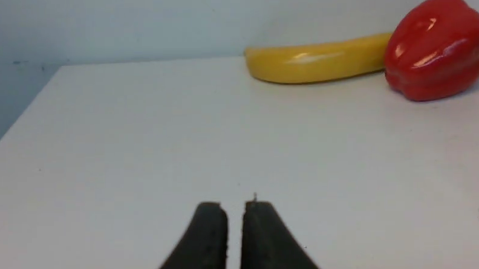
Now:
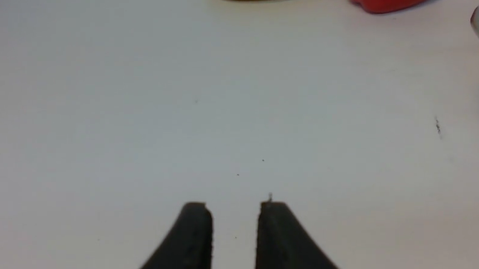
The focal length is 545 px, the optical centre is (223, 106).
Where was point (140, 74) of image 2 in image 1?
[184, 154]
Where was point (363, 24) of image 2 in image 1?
[404, 112]
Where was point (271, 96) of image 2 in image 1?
[313, 181]
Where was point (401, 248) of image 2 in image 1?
out of view
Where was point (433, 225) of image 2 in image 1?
out of view
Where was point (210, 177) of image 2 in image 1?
hidden
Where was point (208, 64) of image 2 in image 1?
[250, 147]
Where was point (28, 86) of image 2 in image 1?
[78, 163]
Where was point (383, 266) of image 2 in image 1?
out of view
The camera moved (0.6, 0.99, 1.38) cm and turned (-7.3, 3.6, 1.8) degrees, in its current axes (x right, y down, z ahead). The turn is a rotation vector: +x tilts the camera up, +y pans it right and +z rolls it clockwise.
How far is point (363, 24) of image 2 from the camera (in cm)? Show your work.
In image 1: (404, 112)
Lens distortion: small
With the camera's turn undone = (404, 112) rotated by (7.3, -3.6, -1.8) degrees = (367, 38)
Shift in y = 38 - 24 = 14 px
Pixels from centre = 38 - 106 = -68 px
Depth = (focal length · move down - pixels from centre · move ahead) / shift = (545 · 0.99 - (-68) · 1.38) / 14 = (539.55 - (-93.84)) / 14 = 633.39 / 14 = 45.2 cm
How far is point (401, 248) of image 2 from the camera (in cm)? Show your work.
In image 1: out of view, so can't triangulate
Depth by eye ≈ 28.7 cm
